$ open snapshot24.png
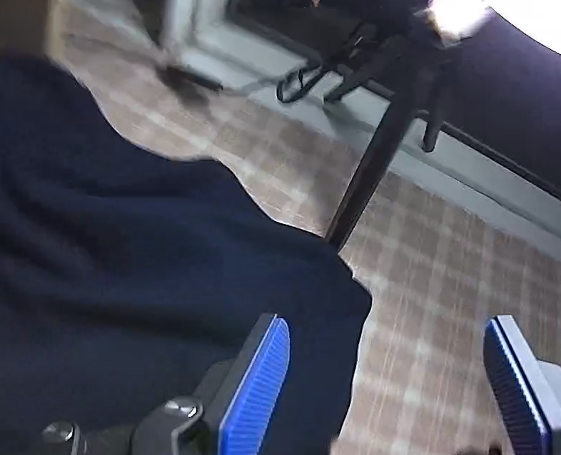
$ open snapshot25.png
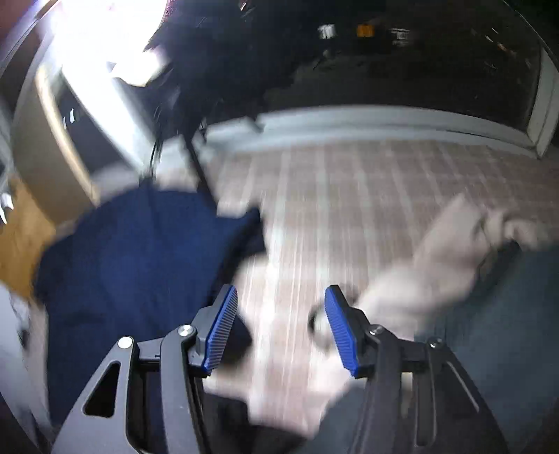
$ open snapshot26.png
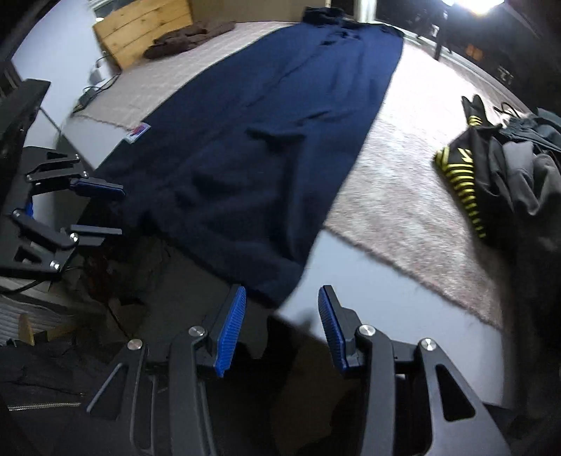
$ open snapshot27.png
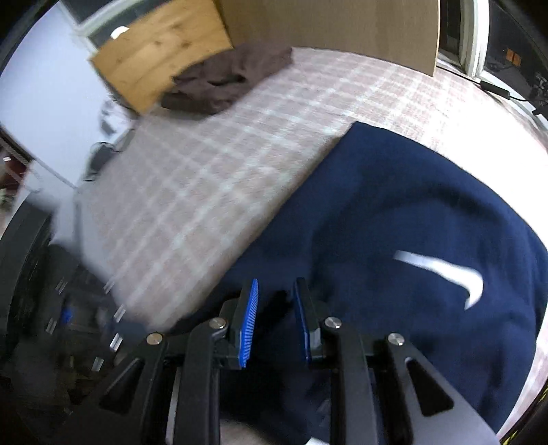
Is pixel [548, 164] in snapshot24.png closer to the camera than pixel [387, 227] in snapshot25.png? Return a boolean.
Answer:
False
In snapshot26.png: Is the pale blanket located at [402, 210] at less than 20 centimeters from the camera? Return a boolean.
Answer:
True
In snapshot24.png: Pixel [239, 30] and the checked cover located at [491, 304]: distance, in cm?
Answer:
About 37.3 centimeters.
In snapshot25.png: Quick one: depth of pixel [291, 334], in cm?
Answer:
About 17.1 centimeters.
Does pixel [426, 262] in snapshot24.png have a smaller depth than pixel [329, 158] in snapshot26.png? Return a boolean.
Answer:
False
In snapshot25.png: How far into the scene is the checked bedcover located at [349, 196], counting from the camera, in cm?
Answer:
About 23.0 centimeters.
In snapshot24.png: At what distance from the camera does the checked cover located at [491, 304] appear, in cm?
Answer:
About 34.8 centimeters.
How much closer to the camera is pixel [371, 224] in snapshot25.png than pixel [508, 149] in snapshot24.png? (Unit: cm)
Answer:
20.7 centimeters.
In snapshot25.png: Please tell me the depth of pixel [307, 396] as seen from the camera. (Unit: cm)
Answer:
About 13.8 centimeters.
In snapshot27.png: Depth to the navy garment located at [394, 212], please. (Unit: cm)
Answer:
About 13.5 centimeters.
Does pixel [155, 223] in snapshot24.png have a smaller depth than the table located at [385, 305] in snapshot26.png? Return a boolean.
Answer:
False
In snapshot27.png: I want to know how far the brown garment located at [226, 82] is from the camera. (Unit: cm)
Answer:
About 26.3 centimeters.
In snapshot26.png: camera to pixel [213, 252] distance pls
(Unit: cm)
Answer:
About 13.4 centimeters.
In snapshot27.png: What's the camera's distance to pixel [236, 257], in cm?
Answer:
About 17.1 centimeters.
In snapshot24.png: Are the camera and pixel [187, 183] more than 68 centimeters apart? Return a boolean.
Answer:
False
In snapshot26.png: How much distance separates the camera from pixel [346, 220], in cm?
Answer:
About 13.5 centimeters.
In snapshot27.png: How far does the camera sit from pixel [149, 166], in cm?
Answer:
About 27.9 centimeters.
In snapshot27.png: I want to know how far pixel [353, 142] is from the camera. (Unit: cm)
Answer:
About 17.2 centimeters.
